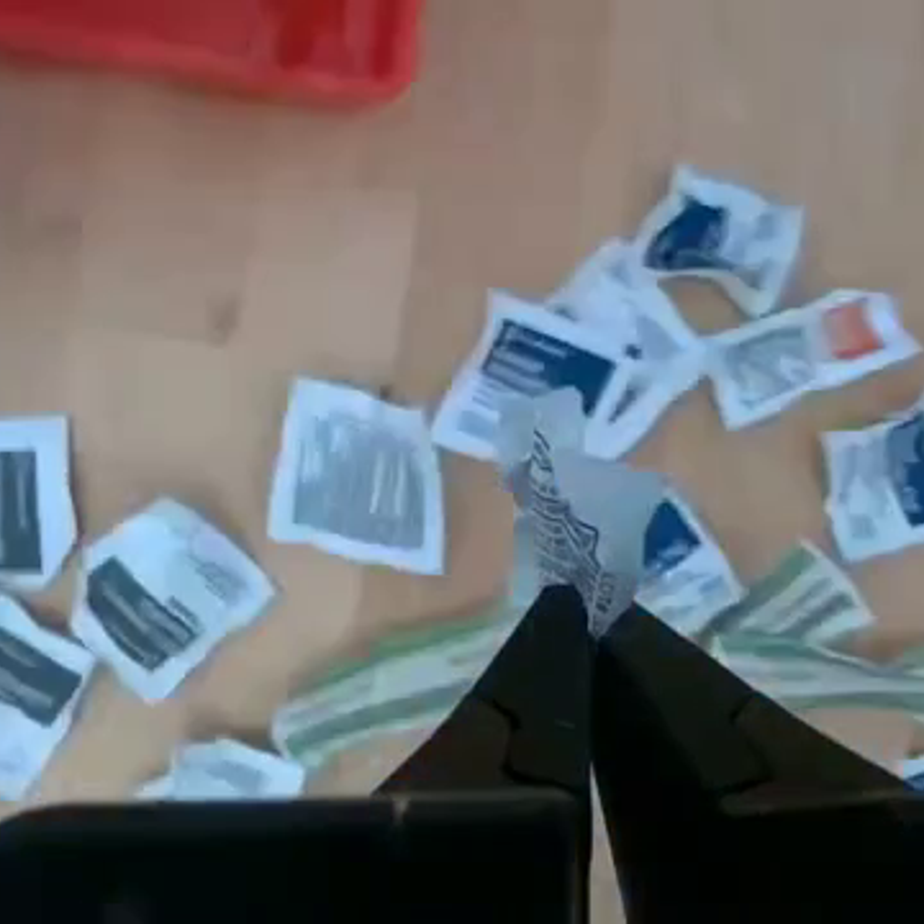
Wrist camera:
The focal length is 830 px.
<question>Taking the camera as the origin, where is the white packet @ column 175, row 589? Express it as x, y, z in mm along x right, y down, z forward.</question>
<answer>(-95, 35, 243)</answer>
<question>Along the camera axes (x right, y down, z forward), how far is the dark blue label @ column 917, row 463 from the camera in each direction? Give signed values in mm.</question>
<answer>(131, -2, 260)</answer>
